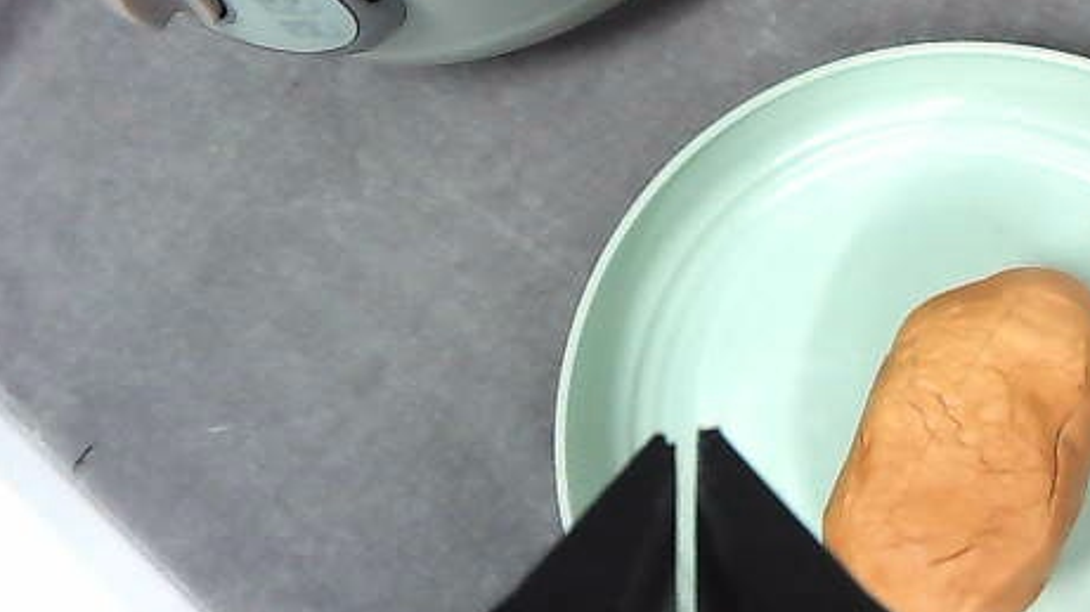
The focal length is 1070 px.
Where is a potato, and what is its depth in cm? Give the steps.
Location: (1001, 381)
Opposite edges: (865, 405), (1085, 492)
Size in the image = √((1085 - 865)² + (492 - 405)²) = 237 px
True size ≈ 4.9 cm
Distance from the camera = focal length × true size / size in the image = 1070 × 4.9 / 237 = 22.1 cm
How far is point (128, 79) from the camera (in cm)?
40.1
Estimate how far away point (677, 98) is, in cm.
33.7
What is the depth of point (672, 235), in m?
0.305
